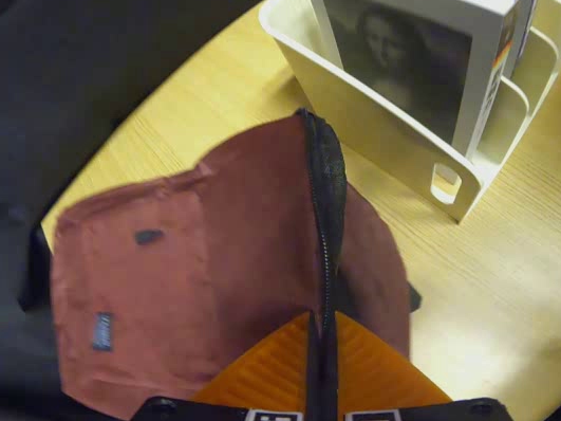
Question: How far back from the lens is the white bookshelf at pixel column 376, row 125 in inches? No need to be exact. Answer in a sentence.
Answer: The white bookshelf at pixel column 376, row 125 appears at a camera distance of 11in.

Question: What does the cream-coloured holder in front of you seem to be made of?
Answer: Plastic, it seems

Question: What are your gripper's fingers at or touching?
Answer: A dark red zipped bag

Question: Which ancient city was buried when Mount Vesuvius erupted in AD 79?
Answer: Pompeii

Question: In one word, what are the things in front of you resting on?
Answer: Table

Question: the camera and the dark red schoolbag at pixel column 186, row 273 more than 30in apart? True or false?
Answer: false

